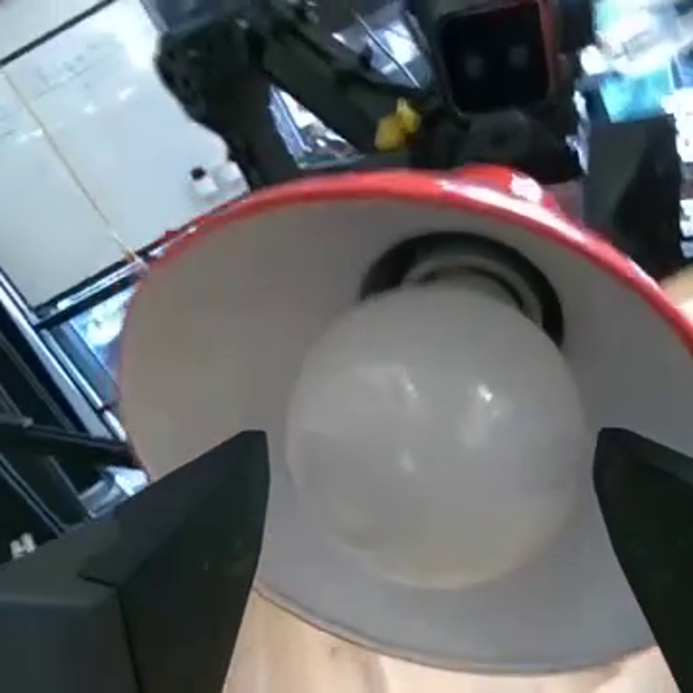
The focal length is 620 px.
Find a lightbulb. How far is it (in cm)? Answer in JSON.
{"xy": [428, 447], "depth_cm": 10.6}
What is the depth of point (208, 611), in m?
0.079
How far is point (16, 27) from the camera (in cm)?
233.9
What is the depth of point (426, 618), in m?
0.151
